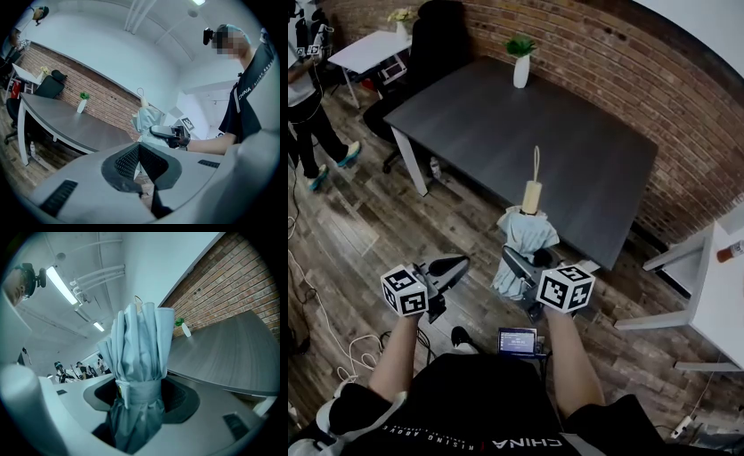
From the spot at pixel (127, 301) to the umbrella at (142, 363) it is 2618 mm.
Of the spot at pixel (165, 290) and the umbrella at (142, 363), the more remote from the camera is the spot at pixel (165, 290).
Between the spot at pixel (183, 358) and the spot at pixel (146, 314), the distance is 544 mm.
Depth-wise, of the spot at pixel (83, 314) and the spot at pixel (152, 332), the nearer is the spot at pixel (152, 332).
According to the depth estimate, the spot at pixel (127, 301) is 2156 mm from the camera.
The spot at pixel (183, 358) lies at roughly 464 mm from the camera.
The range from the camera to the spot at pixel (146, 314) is 78 mm.
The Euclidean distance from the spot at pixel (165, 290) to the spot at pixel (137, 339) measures 1125 mm.
